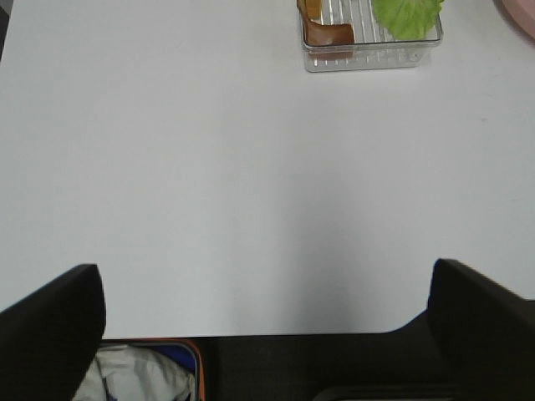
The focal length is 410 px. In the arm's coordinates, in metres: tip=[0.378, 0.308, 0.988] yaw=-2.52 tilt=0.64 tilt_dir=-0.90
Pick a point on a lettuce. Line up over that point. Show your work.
Lettuce: at (407, 18)
Spot straight below the gripper: (268, 297)
Gap right in the picture ≈ 0.143 m
Gap up in the picture ≈ 0.284 m
Picture right, in the arm's axes = (cos(yaw), sin(yaw)) = (cos(-2.52), sin(-2.52)) = (-0.813, -0.582)
Picture up, in the arm's axes = (-sin(yaw), cos(yaw)) = (0.582, -0.813)
Move = gap right × picture right + gap up × picture up = 0.143 × (-0.813, -0.582) + 0.284 × (0.582, -0.813) = (0.049, -0.314) m
Target = tip + move = (0.378, 0.308) + (0.049, -0.314) = (0.427, -0.006) m
Length of the move = √(0.049² + (-0.314)²) = 0.318 m
Lined up already (within 0.02 m)? 0.318 ≥ 0.02, so no
